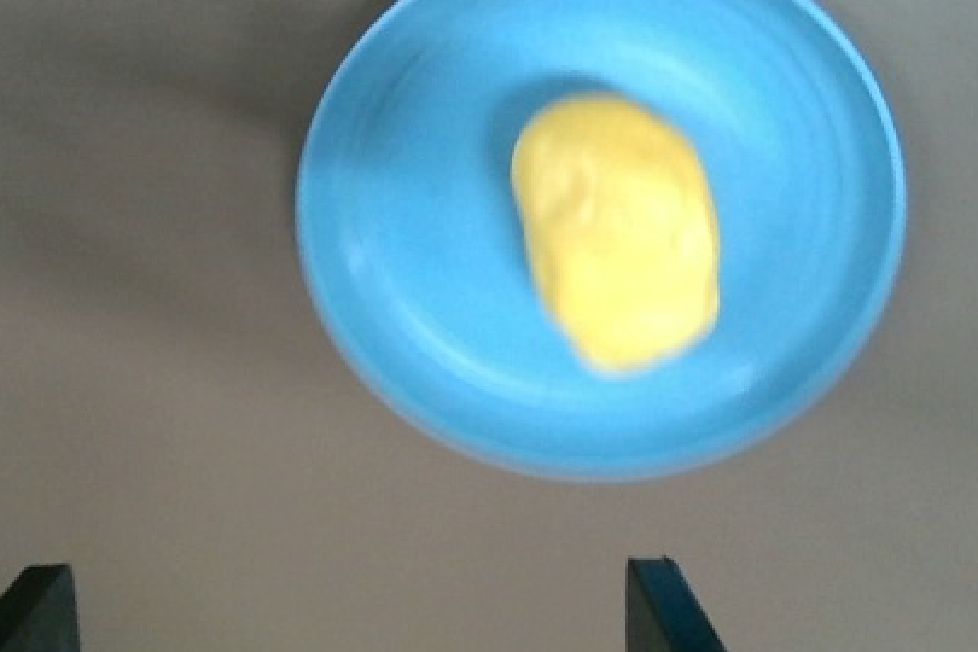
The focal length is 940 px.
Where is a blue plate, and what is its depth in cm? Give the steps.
Pixel: (662, 18)
Endpoints: (298, 201), (904, 201)
Span in the image = 904 − 298 = 606 px
Physical span ≈ 19.6 cm
Depth = focal length × physical span ÷ span in the image = 940 × 19.6 ÷ 606 = 30.4 cm
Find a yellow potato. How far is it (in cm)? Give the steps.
Pixel: (614, 199)
Endpoints: (592, 94), (648, 366)
Span in the image = √((648 − 592)² + (366 − 94)²) = 278 px
Physical span ≈ 8.8 cm
Depth = focal length × physical span ÷ span in the image = 940 × 8.8 ÷ 278 = 29.8 cm
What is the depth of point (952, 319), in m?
0.326
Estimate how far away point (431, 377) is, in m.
0.351
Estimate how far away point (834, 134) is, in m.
0.296
